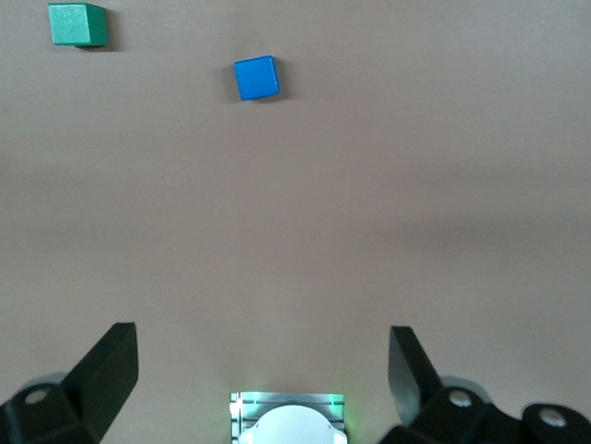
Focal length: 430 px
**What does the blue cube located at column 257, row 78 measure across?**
Just about 55 mm.

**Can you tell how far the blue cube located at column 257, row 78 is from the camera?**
The camera is 549 mm from the blue cube located at column 257, row 78.

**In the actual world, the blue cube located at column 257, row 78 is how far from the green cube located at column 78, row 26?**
That's roughly 231 mm.

